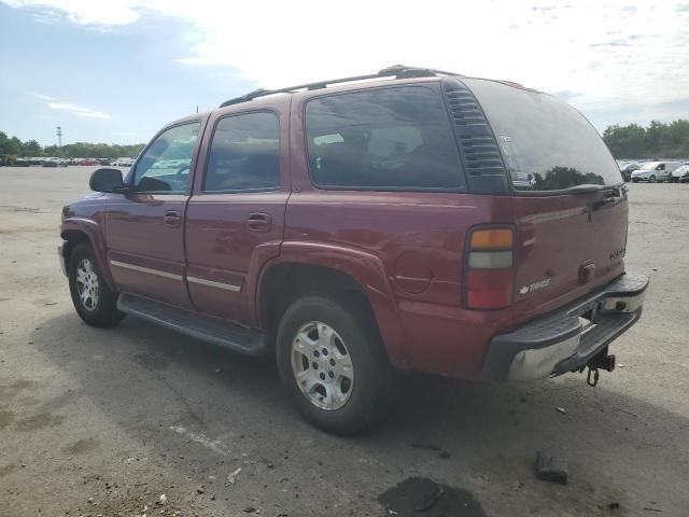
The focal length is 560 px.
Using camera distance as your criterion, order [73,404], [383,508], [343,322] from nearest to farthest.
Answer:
[383,508] → [343,322] → [73,404]

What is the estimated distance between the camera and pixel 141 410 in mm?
3596

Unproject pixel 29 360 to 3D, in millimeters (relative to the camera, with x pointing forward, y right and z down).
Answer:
(4523, -2549, 824)

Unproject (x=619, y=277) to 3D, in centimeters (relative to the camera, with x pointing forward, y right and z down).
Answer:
(378, 186, 13)

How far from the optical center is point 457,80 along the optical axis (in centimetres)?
287

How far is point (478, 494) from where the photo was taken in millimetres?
2705

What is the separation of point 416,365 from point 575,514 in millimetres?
978

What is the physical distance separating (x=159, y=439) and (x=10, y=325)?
3186 millimetres

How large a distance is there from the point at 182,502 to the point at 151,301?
7.76 ft

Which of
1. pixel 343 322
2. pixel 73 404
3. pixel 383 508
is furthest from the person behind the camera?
pixel 73 404

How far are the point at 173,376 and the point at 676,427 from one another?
3394mm

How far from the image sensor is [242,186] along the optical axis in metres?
3.75

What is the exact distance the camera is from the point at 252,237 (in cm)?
351

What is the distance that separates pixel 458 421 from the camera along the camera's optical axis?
3475 millimetres

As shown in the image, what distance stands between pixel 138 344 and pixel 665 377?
4.26 m

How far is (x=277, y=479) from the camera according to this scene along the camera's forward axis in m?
2.82

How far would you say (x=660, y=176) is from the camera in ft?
140

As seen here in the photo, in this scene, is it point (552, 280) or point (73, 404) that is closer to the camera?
point (552, 280)

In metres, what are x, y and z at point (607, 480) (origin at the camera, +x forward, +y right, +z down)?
(2.82, 1.33, 1.12)

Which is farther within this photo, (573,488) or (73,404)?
(73,404)

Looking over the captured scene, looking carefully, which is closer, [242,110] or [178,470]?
[178,470]

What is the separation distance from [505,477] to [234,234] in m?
2.14

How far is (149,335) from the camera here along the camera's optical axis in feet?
17.0
